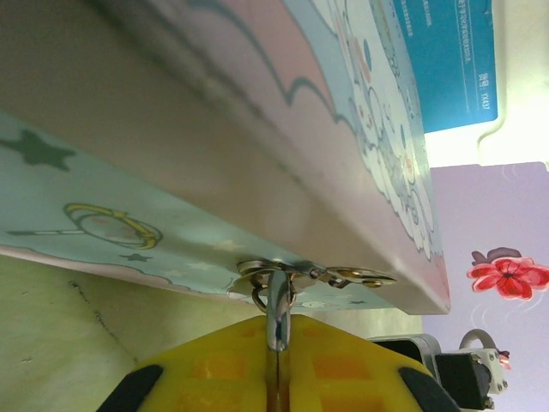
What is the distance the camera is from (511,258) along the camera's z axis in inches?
22.56

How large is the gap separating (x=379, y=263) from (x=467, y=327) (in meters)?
0.615

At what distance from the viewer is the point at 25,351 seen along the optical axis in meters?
0.078

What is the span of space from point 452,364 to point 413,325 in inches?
13.83

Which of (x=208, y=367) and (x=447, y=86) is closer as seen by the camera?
(x=208, y=367)

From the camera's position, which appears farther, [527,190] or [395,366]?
[527,190]

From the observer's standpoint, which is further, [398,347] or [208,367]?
[398,347]

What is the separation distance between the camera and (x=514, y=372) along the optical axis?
52.1 centimetres

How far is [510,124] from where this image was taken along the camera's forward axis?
240mm

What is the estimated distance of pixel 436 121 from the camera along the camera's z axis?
257 millimetres

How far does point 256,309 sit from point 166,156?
0.133 metres

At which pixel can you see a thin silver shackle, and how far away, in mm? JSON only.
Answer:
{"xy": [276, 309], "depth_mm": 70}

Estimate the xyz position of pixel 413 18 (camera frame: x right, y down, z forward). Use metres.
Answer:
(0.085, -0.115, 0.205)

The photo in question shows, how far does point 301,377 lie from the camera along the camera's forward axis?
0.061m

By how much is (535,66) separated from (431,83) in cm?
5.8

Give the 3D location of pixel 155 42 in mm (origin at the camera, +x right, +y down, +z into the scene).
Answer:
(-11, -15, 30)

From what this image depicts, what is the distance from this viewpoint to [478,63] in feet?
0.705

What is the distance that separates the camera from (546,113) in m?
0.224
